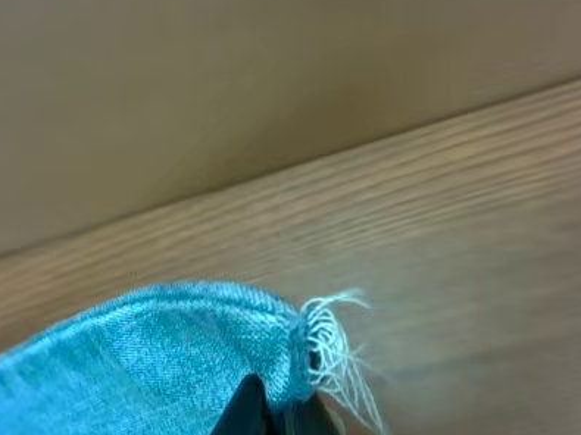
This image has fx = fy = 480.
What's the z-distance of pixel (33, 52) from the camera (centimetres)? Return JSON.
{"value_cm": 23.5}

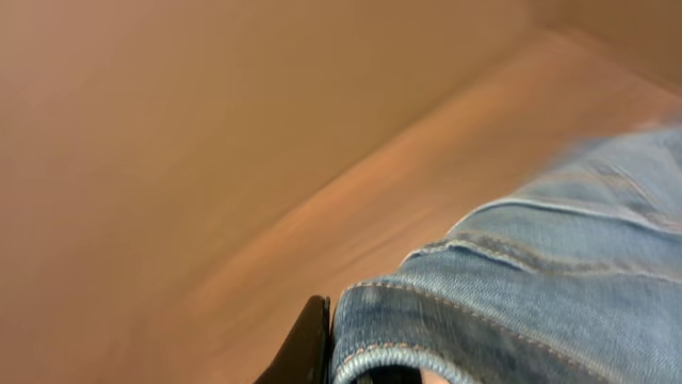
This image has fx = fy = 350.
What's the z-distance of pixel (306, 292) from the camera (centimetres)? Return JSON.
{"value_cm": 57.8}

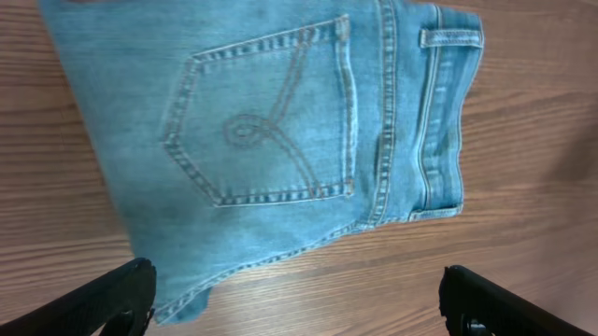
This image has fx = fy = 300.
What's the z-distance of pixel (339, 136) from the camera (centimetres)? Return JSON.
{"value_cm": 27.7}

